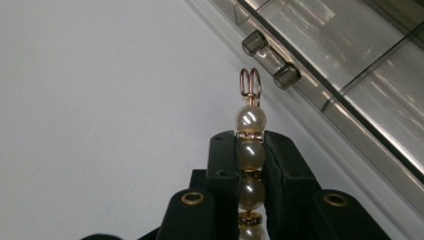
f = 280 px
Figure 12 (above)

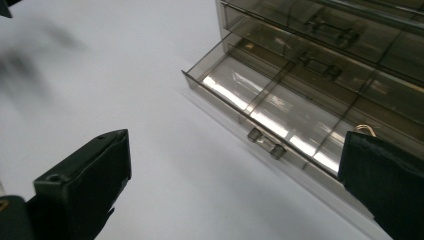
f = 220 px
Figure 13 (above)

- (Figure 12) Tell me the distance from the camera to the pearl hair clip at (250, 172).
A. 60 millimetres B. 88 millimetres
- B
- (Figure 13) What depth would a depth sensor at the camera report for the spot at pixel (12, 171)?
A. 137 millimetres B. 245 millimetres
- B
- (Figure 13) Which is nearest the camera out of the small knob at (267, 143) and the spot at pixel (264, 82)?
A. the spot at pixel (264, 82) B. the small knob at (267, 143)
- B
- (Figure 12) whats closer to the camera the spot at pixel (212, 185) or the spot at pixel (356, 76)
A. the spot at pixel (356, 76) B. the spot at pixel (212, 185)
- B
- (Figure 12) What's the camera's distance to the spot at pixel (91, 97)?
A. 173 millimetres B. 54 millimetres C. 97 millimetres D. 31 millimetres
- A
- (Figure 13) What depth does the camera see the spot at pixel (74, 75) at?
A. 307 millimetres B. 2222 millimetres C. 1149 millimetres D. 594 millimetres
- A
